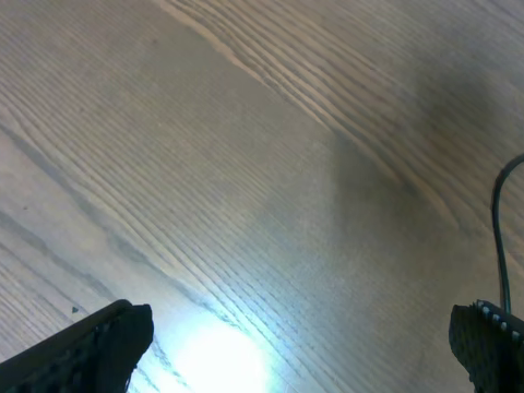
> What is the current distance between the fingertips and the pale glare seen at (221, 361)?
0.235 m, roughly.
